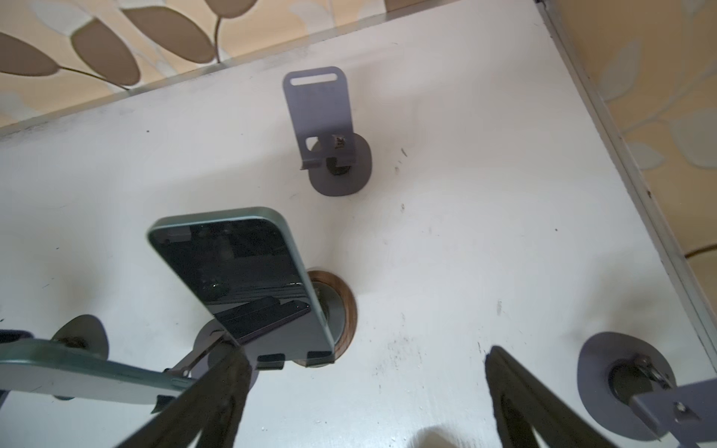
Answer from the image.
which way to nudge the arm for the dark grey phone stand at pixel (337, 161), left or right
left
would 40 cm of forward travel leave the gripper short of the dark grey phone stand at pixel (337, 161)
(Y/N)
N
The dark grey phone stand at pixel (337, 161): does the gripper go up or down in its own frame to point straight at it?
up
